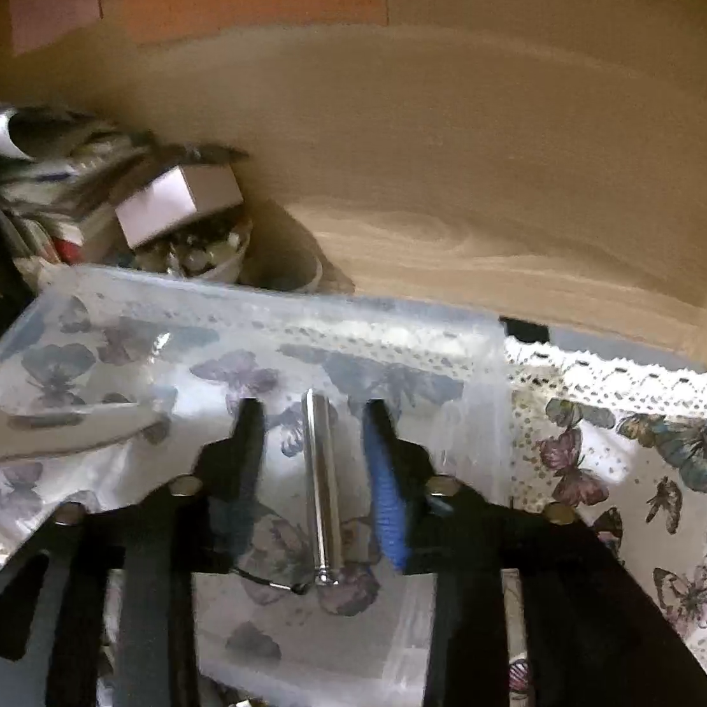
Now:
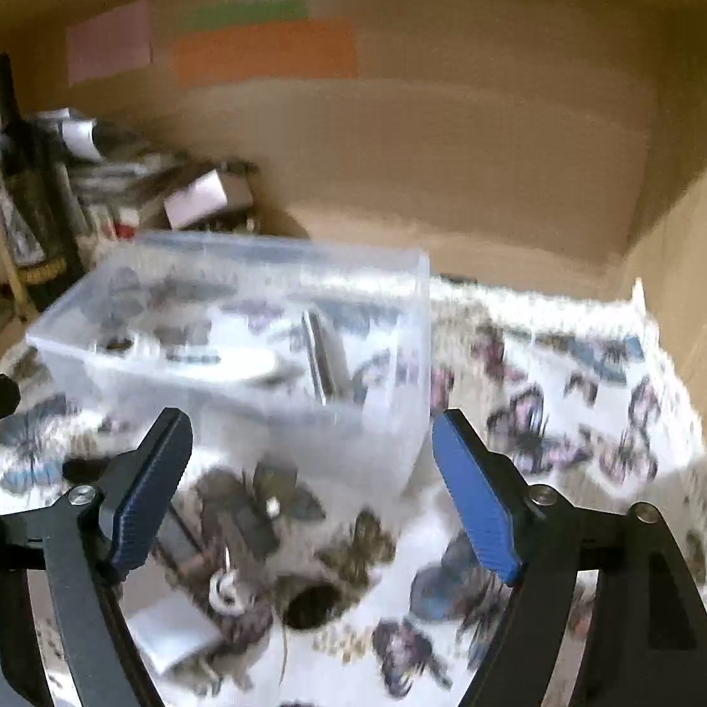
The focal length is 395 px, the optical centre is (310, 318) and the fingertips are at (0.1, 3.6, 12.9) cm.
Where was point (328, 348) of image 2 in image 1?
[335, 454]
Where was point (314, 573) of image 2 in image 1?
out of view
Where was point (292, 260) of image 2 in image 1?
[292, 300]
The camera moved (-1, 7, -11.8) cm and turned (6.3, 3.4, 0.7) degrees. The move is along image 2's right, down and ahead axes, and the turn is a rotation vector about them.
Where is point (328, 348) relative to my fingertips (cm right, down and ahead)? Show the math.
Same point in image 1: (335, 454)
Lens distortion: small
Without the rotation = (335, 454) rotated by (-6.3, -3.4, -0.7) degrees = (314, 504)
Disparity in y = 504 − 348 = 156 px
Pixels from centre = 504 − 318 = 186 px
Depth = (focal length × move down − pixels from centre × move ahead) ÷ disparity = (395 × 7 − 186 × (-11.8)) ÷ 156 = (2765 − (-2194.8)) ÷ 156 = 4959.8 ÷ 156 = 31.8 cm
Right of the camera = (x − centre x) × depth ÷ focal length = (328 − 310) × 31.8 ÷ 395 = 1.4 cm
Down from the camera = (y − centre y) × depth ÷ focal length = (348 − 318) × 31.8 ÷ 395 = 2.4 cm
From the fingertips = (right, down, depth) − fingertips = (1.4, 2.4, 31.8) − (0.1, 3.6, 12.9) = (1.3, -1.2, 18.9) cm
Would the fingertips close on that exact spot? no
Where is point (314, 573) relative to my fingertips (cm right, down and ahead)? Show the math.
Same point in image 1: out of view, so can't triangulate
Estimated depth ≈ 17.3 cm
Right of the camera ≈ 0.2 cm
Down from the camera ≈ 13.2 cm
From the fingertips = (right, down, depth) − fingertips = (0.2, 13.2, 17.3) − (0.1, 3.6, 12.9) = (0.1, 9.6, 4.4) cm
Would the fingertips close on that exact spot? no
